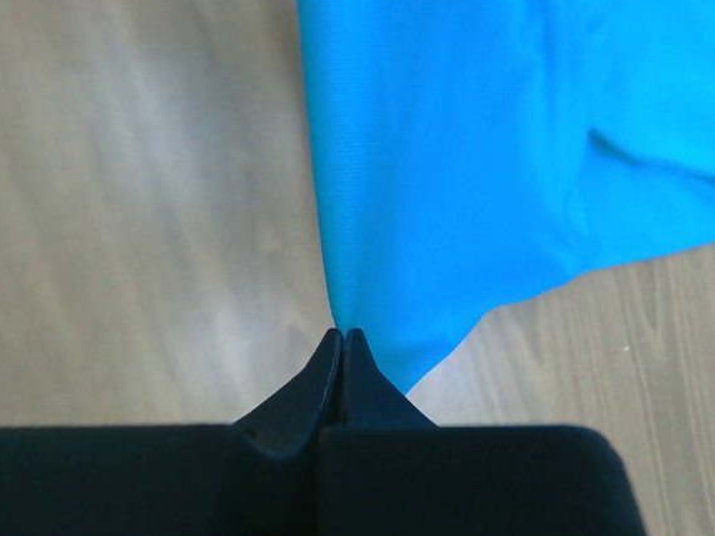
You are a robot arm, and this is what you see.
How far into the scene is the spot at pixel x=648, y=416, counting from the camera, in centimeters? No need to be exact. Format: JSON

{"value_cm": 30}

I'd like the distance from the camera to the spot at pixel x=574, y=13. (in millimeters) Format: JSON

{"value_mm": 257}

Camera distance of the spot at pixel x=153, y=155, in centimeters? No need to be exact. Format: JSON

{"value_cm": 27}

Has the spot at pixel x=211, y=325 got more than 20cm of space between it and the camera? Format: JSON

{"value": true}

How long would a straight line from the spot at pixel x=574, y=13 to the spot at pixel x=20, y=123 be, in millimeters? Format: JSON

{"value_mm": 298}

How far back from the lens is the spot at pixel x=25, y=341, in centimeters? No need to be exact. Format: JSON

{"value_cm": 28}

